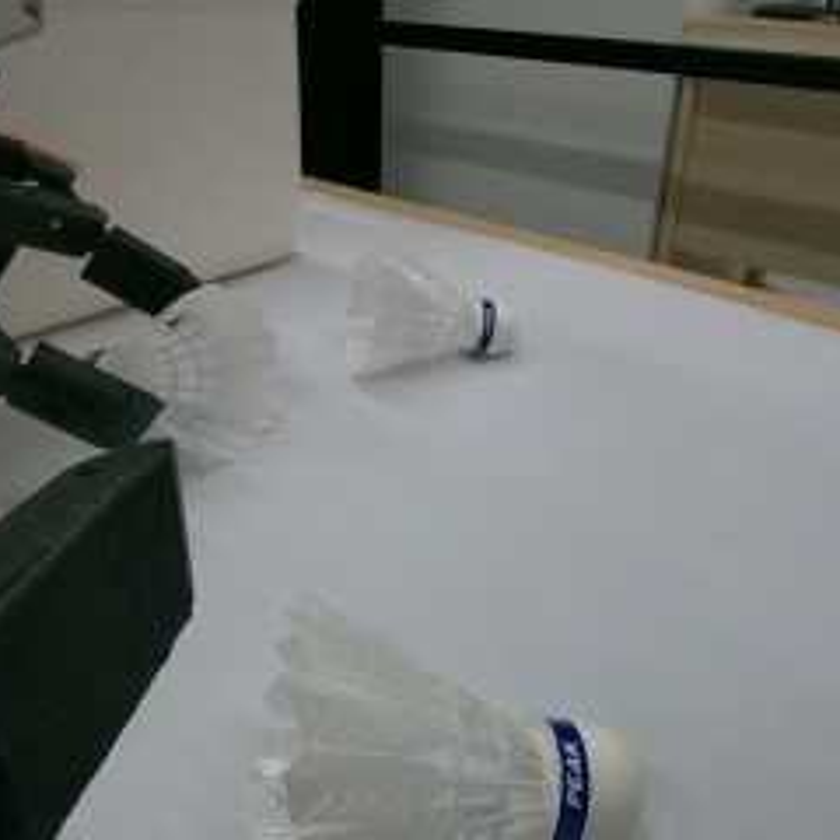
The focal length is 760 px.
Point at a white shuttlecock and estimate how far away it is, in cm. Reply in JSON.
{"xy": [418, 323], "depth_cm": 34.4}
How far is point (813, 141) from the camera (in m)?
1.339
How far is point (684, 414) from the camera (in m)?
0.327
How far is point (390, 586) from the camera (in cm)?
22.7
